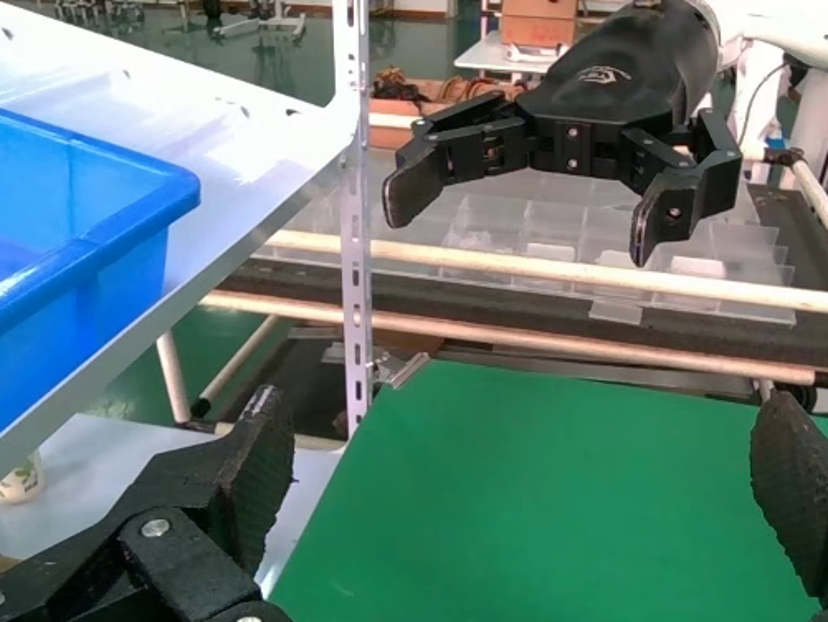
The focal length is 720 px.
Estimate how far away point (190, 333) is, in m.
2.083
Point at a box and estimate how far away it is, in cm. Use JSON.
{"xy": [536, 9], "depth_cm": 344.2}
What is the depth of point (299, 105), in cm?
63.7
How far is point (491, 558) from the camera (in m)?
0.591
